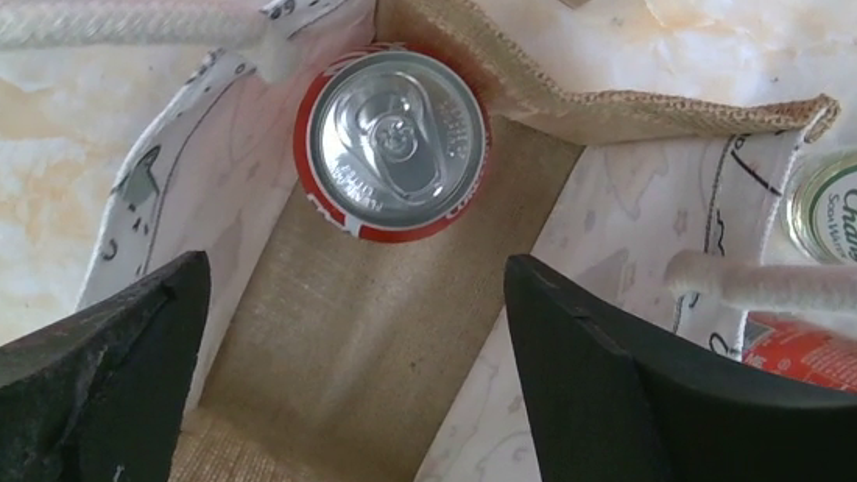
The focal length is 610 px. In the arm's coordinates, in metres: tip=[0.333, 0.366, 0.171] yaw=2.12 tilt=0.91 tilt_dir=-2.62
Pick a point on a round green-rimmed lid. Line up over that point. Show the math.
Round green-rimmed lid: at (840, 203)
Where the gripper would land: (352, 234)
Error right in the image ≈ 0.212 m
Error up in the image ≈ 0.015 m
Image right, in the arm's axes = (cos(yaw), sin(yaw)) = (cos(2.12), sin(2.12)) = (-0.522, 0.853)
Image up, in the arm's axes = (-sin(yaw), cos(yaw)) = (-0.853, -0.522)
Move = error right · image right + error up · image up = 0.212 · (-0.522, 0.853) + 0.015 · (-0.853, -0.522) = (-0.123, 0.173) m
New position = tip + move = (0.333, 0.366) + (-0.123, 0.173) = (0.210, 0.539) m
Distance to move = √((-0.123)² + 0.173²) = 0.212 m
Lined up before moving (within 0.02 m)? 0.212 ≥ 0.02, so no
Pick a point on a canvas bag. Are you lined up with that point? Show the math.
Canvas bag: at (468, 19)
Where the gripper would land: (352, 234)
Error right in the image ≈ 0.027 m
Error up in the image ≈ 0.061 m
Image right, in the arm's axes = (cos(yaw), sin(yaw)) = (cos(2.12), sin(2.12)) = (-0.522, 0.853)
Image up, in the arm's axes = (-sin(yaw), cos(yaw)) = (-0.853, -0.522)
Move = error right · image right + error up · image up = 0.027 · (-0.522, 0.853) + 0.061 · (-0.853, -0.522) = (-0.066, -0.009) m
New position = tip + move = (0.333, 0.366) + (-0.066, -0.009) = (0.267, 0.357) m
Distance to move = √((-0.066)² + (-0.009)²) = 0.067 m
Lined up (within 0.02 m)? 0.067 ≥ 0.02, so no
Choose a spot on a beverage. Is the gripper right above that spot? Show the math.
Beverage: at (393, 145)
Where the gripper would land: (352, 234)
Error right in the image ≈ 0.011 m
Error up in the image ≈ 0.031 m
Image right, in the arm's axes = (cos(yaw), sin(yaw)) = (cos(2.12), sin(2.12)) = (-0.522, 0.853)
Image up, in the arm's axes = (-sin(yaw), cos(yaw)) = (-0.853, -0.522)
Move = error right · image right + error up · image up = 0.011 · (-0.522, 0.853) + 0.031 · (-0.853, -0.522) = (-0.032, -0.007) m
New position = tip + move = (0.333, 0.366) + (-0.032, -0.007) = (0.301, 0.359) m
Distance to move = √((-0.032)² + (-0.007)²) = 0.033 m
Lined up (within 0.02 m)? 0.033 ≥ 0.02, so no
